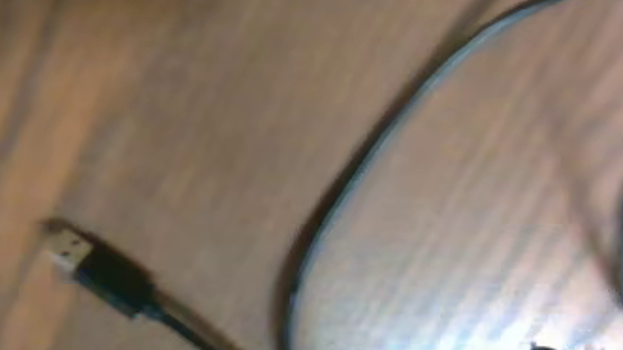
<question>For this image, determine the depth of the point at column 556, row 328.</question>
<answer>~23.1 cm.</answer>
<question>For this image, determine the depth of the point at column 187, row 311.</question>
<answer>~21.8 cm.</answer>
<question>For this image, determine the depth of the point at column 209, row 143.</question>
<answer>~21.3 cm.</answer>
<question>For this image, determine the depth of the point at column 576, row 271.</question>
<answer>~22.9 cm.</answer>
